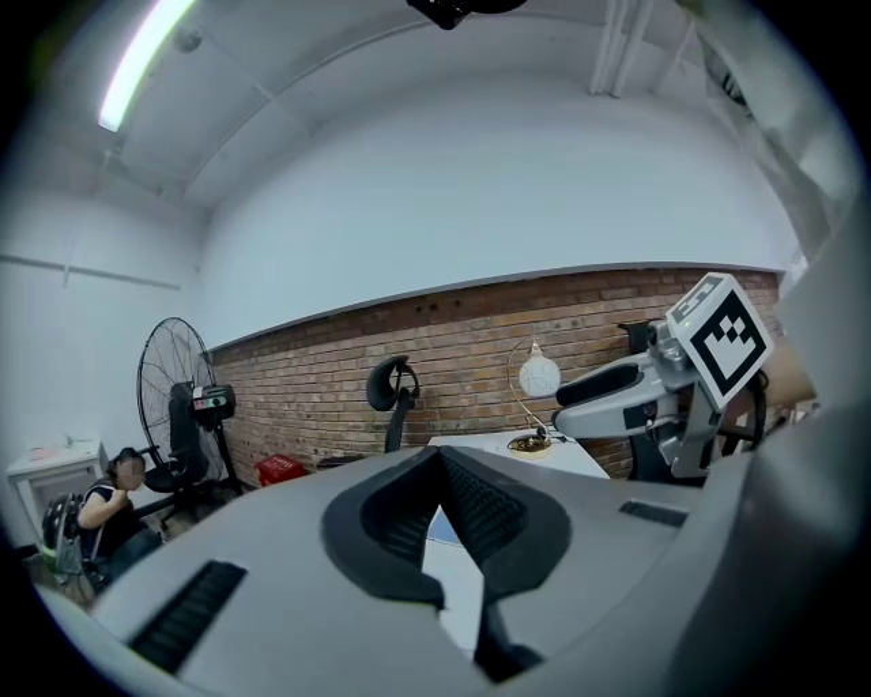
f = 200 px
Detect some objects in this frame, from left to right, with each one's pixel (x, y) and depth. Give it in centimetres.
1. red plastic crate: [275, 468], 101.7 cm
2. black office chair: [384, 391], 62.7 cm
3. white round desk lamp: [539, 376], 58.2 cm

